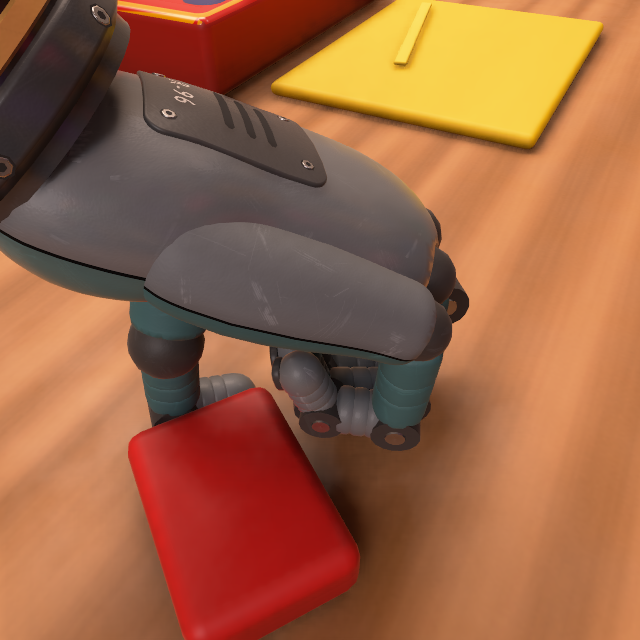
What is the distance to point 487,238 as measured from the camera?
11.17 inches

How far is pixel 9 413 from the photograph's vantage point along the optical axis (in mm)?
212

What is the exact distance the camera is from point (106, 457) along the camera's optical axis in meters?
0.197

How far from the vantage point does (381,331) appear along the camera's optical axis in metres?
0.119

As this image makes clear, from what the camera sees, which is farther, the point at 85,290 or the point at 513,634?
the point at 513,634

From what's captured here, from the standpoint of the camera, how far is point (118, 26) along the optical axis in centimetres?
10.2

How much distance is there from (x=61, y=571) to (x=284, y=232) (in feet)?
0.422

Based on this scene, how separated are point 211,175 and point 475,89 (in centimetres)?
33.6

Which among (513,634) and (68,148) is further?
(513,634)

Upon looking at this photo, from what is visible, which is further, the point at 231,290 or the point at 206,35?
the point at 206,35

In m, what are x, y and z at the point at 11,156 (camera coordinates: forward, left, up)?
(0.087, 0.047, 0.025)

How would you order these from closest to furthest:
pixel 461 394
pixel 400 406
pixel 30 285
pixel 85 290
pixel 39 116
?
pixel 39 116
pixel 85 290
pixel 400 406
pixel 461 394
pixel 30 285

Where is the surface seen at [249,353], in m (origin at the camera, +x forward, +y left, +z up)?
(0.231, 0.029, -0.014)

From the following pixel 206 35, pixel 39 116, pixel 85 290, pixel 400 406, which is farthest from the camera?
pixel 206 35

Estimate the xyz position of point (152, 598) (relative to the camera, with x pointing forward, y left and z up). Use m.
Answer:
(0.163, 0.048, -0.080)

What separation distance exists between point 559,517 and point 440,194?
0.620 feet

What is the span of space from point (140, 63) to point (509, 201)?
0.285m

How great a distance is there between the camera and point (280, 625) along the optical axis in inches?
5.95

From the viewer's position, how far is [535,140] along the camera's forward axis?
1.123 feet

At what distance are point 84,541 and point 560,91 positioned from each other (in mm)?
388

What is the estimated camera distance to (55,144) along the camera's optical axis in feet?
0.301

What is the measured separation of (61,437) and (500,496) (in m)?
0.153

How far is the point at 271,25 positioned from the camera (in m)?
0.429
